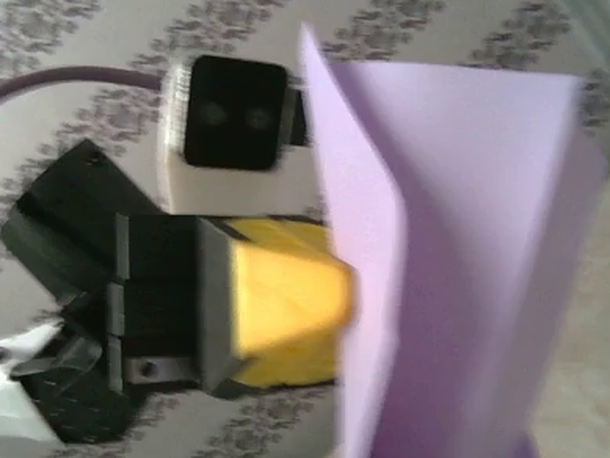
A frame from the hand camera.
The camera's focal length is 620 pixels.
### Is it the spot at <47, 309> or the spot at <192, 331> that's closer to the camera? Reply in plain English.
Of the two, the spot at <47, 309> and the spot at <192, 331>, the one nearest the camera is the spot at <192, 331>.

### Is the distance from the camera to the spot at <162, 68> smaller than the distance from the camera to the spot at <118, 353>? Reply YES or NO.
NO

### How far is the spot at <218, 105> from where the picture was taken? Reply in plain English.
The image puts the spot at <218, 105> at a depth of 23.5cm.

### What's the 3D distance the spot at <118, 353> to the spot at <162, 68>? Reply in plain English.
The real-world distance between the spot at <118, 353> and the spot at <162, 68> is approximately 58.4cm.

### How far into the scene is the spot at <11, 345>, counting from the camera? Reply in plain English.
The spot at <11, 345> appears at a camera distance of 38.3cm.

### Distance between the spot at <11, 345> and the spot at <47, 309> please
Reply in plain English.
Measured in 3D, the distance from the spot at <11, 345> to the spot at <47, 309> is 38.3cm.

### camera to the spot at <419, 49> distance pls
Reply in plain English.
The image puts the spot at <419, 49> at a depth of 80.8cm.

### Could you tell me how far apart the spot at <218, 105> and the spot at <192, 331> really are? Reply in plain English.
The straight-line distance between the spot at <218, 105> and the spot at <192, 331> is 8.5cm.

